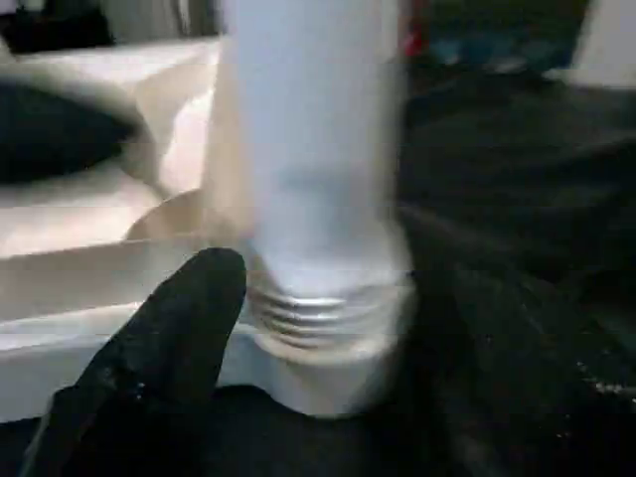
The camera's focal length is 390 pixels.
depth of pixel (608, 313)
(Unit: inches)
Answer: 7.7 inches or so.
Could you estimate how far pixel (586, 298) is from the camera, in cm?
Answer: Close to 20.6 centimetres.
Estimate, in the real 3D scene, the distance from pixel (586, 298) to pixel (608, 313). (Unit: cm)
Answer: I get 1.2 centimetres.
